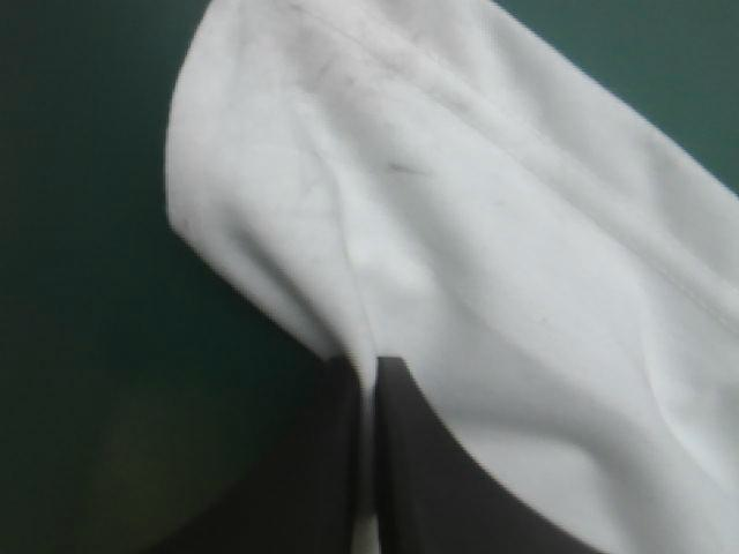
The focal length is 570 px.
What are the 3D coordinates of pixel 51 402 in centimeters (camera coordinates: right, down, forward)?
(-6.9, 3.4, 12.7)

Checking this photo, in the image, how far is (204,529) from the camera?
0.062m

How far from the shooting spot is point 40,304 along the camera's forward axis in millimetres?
125

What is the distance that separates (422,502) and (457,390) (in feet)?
0.179

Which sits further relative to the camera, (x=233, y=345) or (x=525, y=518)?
(x=233, y=345)

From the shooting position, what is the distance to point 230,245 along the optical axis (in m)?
0.118

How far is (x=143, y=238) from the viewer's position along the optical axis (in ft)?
0.406

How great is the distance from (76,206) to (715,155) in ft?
0.448

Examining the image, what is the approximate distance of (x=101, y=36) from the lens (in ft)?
0.391

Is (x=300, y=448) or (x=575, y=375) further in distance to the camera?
(x=575, y=375)

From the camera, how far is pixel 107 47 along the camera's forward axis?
0.120 metres

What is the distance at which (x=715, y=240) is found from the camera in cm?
12.4

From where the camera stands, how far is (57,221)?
12.3 cm

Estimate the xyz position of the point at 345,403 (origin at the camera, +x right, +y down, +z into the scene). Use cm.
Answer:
(-0.3, 2.6, 9.5)

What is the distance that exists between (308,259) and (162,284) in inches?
1.35

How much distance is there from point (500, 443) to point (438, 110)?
0.240ft

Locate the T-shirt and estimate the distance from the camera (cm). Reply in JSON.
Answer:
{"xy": [485, 266], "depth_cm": 12.0}
